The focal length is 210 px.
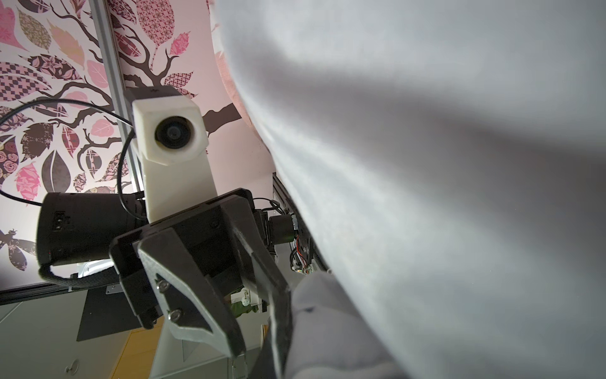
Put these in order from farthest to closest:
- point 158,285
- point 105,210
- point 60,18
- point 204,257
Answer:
point 60,18 > point 105,210 > point 204,257 > point 158,285

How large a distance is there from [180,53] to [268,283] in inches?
28.21

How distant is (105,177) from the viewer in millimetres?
617

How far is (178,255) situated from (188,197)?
51 mm

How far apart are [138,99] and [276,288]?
0.120m

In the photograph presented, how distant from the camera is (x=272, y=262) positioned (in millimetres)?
119

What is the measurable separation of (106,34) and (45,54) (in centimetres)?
15.2

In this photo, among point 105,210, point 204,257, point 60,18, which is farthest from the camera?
point 60,18

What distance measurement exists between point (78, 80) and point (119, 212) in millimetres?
610

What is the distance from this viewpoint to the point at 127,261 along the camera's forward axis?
0.138 m

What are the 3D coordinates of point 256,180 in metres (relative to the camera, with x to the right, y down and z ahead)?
(-0.149, -0.017, 0.774)

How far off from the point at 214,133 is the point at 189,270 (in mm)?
648

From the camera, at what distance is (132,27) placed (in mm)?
562

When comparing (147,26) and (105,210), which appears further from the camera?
(147,26)

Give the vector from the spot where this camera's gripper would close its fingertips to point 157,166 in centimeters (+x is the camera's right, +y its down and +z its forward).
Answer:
(-9.1, -6.2, 4.1)

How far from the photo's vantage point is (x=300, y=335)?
6.5 centimetres

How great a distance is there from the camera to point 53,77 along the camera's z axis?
532 millimetres

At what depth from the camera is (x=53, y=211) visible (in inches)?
6.39

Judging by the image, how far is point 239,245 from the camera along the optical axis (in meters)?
0.153

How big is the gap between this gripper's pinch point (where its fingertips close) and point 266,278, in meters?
0.025

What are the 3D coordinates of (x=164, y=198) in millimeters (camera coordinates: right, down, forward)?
(-94, 9, 150)

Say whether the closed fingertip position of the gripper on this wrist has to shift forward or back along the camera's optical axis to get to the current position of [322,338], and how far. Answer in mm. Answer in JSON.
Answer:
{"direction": "back", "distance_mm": 37}

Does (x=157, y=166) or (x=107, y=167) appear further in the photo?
(x=107, y=167)

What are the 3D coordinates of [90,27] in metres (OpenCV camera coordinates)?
(-0.517, -0.366, 0.527)

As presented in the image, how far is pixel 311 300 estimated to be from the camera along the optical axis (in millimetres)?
61
